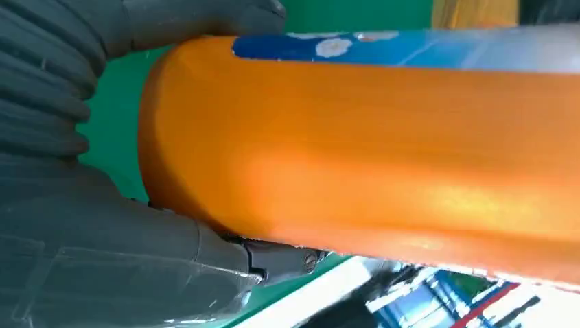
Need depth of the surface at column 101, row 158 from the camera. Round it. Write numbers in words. thirty centimetres
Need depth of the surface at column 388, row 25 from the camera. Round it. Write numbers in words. thirty-four centimetres
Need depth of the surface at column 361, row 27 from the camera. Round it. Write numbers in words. thirty-three centimetres
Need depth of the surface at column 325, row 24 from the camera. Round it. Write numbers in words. thirty-one centimetres
